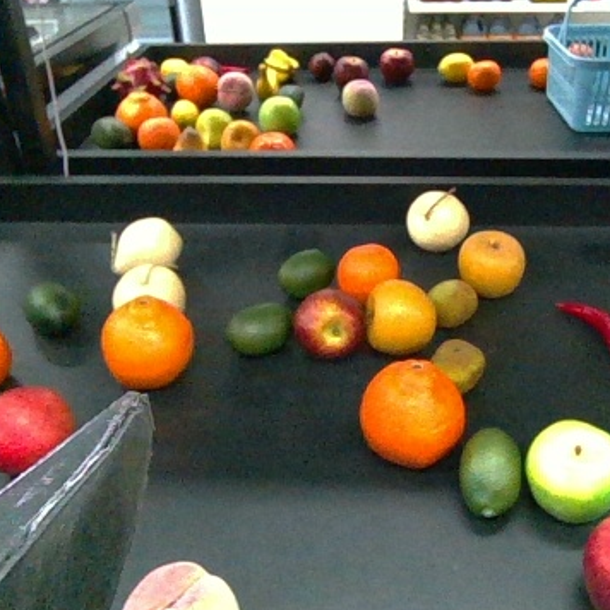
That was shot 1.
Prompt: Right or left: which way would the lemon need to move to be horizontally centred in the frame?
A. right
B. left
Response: B

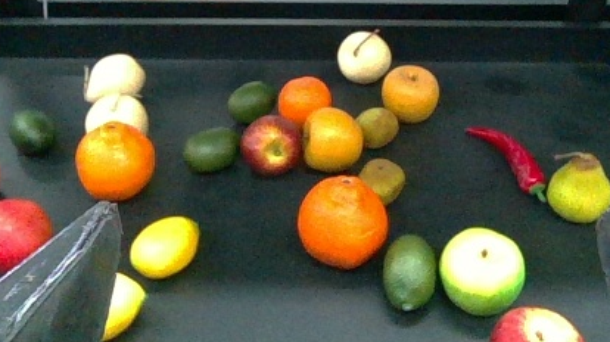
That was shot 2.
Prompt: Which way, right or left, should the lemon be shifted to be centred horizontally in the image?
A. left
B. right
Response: B

